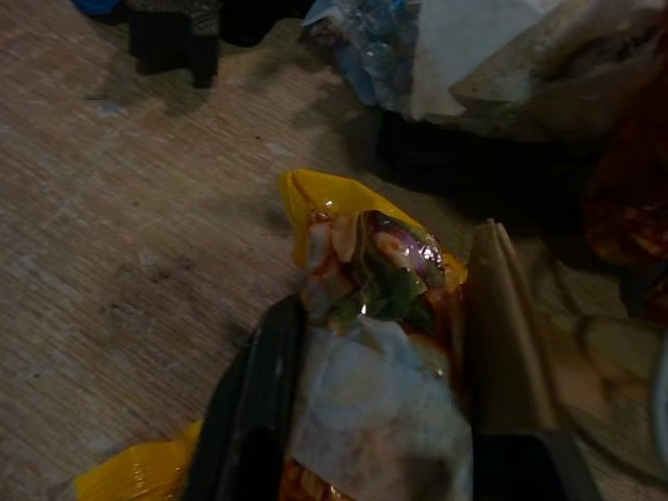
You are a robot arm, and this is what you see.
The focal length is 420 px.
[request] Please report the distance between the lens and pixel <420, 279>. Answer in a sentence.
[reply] The camera sees pixel <420, 279> at a depth of 8.2 cm.
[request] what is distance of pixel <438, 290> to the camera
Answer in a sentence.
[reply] In this image, the depth of pixel <438, 290> is roughly 8.4 cm.
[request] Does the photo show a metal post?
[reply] no
